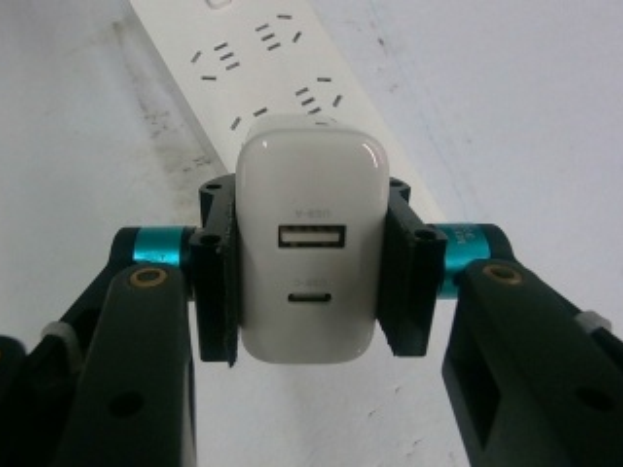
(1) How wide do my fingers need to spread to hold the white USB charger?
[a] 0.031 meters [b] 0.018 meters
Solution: [a]
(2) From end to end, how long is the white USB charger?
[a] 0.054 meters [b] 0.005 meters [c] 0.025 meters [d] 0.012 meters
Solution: [a]
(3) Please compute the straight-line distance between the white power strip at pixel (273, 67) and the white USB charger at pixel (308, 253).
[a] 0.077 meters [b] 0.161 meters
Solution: [b]
